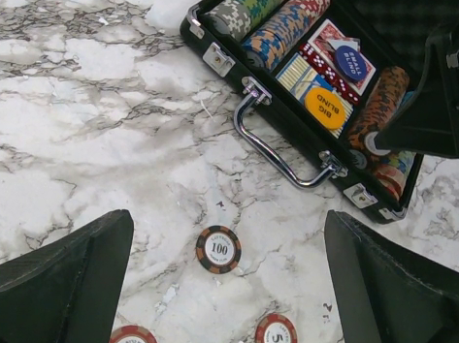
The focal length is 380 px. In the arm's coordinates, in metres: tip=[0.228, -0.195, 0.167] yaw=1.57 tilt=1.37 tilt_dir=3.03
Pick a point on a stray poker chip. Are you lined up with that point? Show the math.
Stray poker chip: pixel (218, 249)
Going straight down, the gripper lands at: (129, 284)
Error right in the picture ≈ 0.068 m
Error up in the picture ≈ 0.034 m
Picture right, in the arm's axes = (cos(yaw), sin(yaw)) = (cos(1.57), sin(1.57)) = (0.001, 1.000)
Picture up, in the arm's axes = (-sin(yaw), cos(yaw)) = (-1.000, 0.001)
Move = error right * picture right + error up * picture up = 0.068 * (0.001, 1.000) + 0.034 * (-1.000, 0.001) = (-0.034, 0.068) m
New position = tip + move = (0.228, -0.195) + (-0.034, 0.068) = (0.194, -0.127) m
Distance to move = sqrt((-0.034)^2 + 0.068^2) = 0.076 m
Lined up (within 0.02 m)? 0.076 >= 0.02, so no
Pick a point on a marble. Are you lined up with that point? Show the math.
Marble: pixel (77, 111)
Going straight down, the gripper lands at: (129, 284)
Error right in the picture ≈ -0.059 m
Error up in the picture ≈ 0.126 m
Picture right, in the arm's axes = (cos(yaw), sin(yaw)) = (cos(1.57), sin(1.57)) = (0.001, 1.000)
Picture up, in the arm's axes = (-sin(yaw), cos(yaw)) = (-1.000, 0.001)
Move = error right * picture right + error up * picture up = -0.059 * (0.001, 1.000) + 0.126 * (-1.000, 0.001) = (-0.126, -0.059) m
New position = tip + move = (0.228, -0.195) + (-0.126, -0.059) = (0.102, -0.254) m
Distance to move = sqrt((-0.126)^2 + (-0.059)^2) = 0.139 m
Lined up (within 0.02 m)? 0.139 >= 0.02, so no
